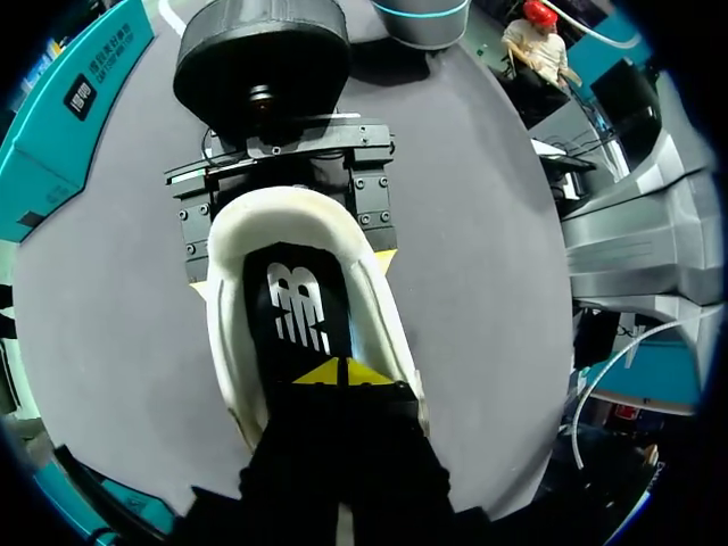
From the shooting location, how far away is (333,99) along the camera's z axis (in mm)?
93

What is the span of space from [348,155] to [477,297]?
167mm

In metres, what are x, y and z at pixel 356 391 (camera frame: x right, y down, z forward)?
(0.001, 0.044, 0.082)

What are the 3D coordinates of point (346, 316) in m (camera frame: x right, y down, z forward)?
(-0.005, 0.026, 0.141)

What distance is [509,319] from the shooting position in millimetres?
210

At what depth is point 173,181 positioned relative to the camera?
0.333ft

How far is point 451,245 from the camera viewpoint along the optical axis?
202mm

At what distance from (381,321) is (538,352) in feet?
0.837

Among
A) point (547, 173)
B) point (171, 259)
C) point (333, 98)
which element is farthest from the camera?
point (547, 173)

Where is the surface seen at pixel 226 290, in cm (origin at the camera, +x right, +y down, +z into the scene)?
(-5.2, 0.8, 8.9)

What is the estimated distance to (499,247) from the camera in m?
0.214

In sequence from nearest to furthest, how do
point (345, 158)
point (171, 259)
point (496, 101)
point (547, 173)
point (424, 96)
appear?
1. point (345, 158)
2. point (171, 259)
3. point (424, 96)
4. point (496, 101)
5. point (547, 173)

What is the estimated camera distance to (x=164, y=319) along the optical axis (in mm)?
150

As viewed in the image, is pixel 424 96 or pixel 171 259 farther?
pixel 424 96

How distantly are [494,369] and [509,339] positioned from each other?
1.38 inches

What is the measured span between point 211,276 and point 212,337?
0.084 ft

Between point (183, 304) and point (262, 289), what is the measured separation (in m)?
0.087

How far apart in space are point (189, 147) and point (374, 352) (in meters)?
0.232

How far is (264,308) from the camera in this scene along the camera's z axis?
0.132 meters

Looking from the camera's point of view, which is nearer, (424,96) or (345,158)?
(345,158)

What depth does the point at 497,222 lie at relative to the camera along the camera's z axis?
21.6 centimetres

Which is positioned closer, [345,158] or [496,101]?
[345,158]

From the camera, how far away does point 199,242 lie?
0.114 meters
